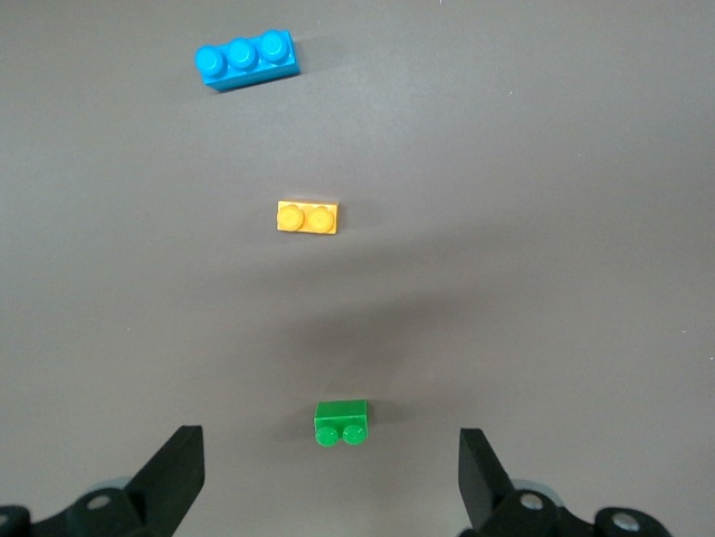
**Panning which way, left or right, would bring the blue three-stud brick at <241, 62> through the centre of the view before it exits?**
Left.

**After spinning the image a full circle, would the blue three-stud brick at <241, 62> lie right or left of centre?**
Left.

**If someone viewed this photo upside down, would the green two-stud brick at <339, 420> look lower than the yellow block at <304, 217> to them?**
No.

